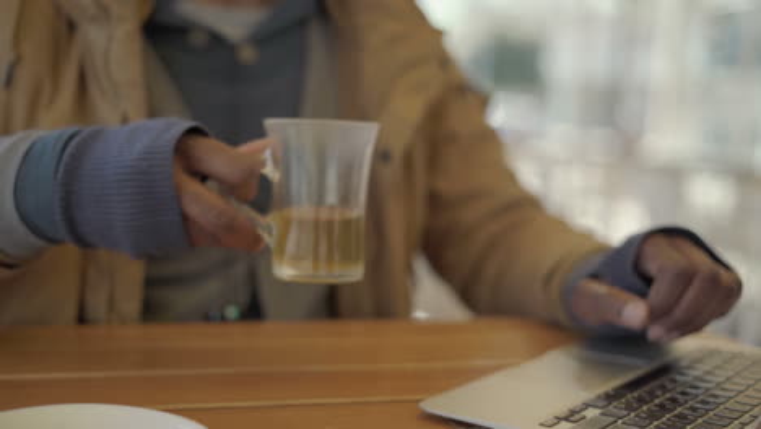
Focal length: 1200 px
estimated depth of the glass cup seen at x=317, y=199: 83.2 centimeters
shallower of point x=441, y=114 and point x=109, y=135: point x=109, y=135
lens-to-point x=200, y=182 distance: 83.7 centimeters
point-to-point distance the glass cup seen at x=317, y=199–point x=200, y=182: 8.3 centimeters
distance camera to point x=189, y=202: 81.9 centimeters
